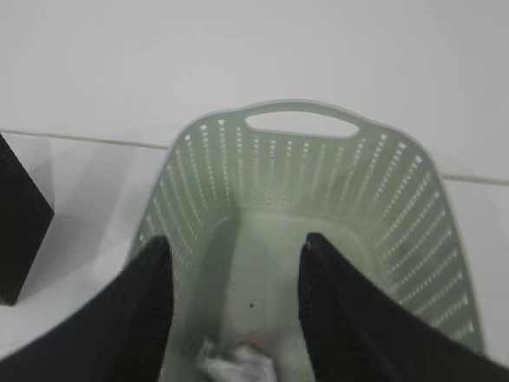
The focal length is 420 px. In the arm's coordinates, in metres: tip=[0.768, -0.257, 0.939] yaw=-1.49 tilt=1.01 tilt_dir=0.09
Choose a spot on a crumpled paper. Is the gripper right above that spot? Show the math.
Crumpled paper: pixel (236, 366)
Going straight down, the gripper lands at: (236, 347)
Error right in the image ≈ -0.001 m
Error up in the image ≈ -0.010 m
Image right, in the arm's axes = (cos(yaw), sin(yaw)) = (cos(-1.49), sin(-1.49)) = (0.081, -0.997)
Image up, in the arm's axes = (-sin(yaw), cos(yaw)) = (0.997, 0.081)
Move = error right × image right + error up × image up = -0.001 × (0.081, -0.997) + (-0.010) × (0.997, 0.081) = (-0.010, 0.000) m
Target = tip + move = (0.768, -0.257) + (-0.010, 0.000) = (0.758, -0.257) m
Distance to move = √((-0.010)² + 0.000²) = 0.010 m
Lined up (within 0.02 m)? 0.010 < 0.02, so yes
